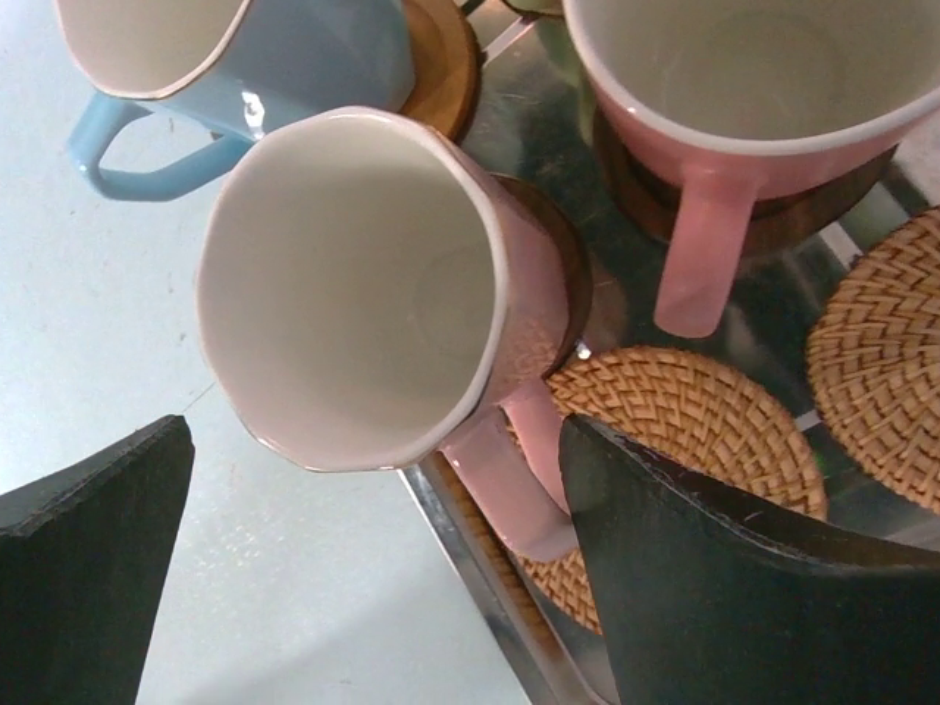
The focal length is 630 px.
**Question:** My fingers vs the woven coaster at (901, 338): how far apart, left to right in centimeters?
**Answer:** Right 15.8 centimeters.

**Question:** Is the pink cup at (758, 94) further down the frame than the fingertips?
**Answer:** No.

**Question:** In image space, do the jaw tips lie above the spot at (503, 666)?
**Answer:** Yes.

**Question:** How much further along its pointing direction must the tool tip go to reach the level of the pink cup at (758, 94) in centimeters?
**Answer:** Roughly 10.9 centimeters.

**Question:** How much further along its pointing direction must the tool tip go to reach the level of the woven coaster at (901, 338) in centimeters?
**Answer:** Roughly 4.2 centimeters.

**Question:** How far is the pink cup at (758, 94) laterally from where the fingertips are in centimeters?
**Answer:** Right 12.2 centimeters.

